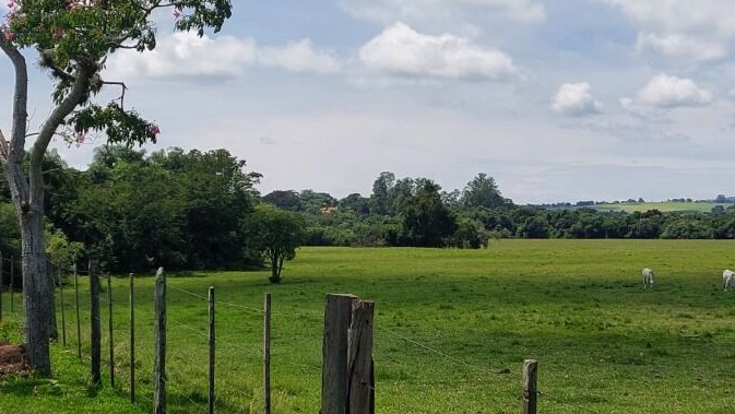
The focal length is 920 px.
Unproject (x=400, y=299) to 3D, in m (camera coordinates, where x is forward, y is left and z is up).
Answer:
(43.31, -1.63, -4.44)

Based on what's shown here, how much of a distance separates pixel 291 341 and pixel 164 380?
48.9ft

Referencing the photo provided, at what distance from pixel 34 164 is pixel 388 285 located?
34.6 metres

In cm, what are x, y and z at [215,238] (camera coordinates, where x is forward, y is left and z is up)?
(8081, 1297, -286)

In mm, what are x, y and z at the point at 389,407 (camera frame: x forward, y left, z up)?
(16292, -416, -3611)

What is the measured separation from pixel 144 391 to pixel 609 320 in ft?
69.1

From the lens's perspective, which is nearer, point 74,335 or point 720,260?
point 74,335

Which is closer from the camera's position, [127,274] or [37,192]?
[37,192]

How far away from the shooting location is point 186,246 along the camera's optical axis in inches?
3074

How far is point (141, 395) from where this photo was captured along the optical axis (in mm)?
16401

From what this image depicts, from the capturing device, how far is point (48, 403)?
15675 mm

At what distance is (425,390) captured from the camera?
1871 centimetres

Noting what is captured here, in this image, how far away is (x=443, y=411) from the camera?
15977 mm

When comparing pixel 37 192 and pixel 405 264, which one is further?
pixel 405 264

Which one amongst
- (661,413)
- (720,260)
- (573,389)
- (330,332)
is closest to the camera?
(330,332)

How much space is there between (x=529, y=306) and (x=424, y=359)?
1686 centimetres

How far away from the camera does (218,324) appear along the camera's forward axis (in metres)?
32.5

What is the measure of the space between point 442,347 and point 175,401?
12201mm

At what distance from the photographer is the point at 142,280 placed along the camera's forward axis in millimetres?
68808

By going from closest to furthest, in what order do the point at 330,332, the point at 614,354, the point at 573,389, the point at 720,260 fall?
the point at 330,332 → the point at 573,389 → the point at 614,354 → the point at 720,260

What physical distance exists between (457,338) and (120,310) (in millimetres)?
16441

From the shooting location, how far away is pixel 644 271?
5264 cm

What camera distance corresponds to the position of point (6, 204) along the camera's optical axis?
57.6 meters
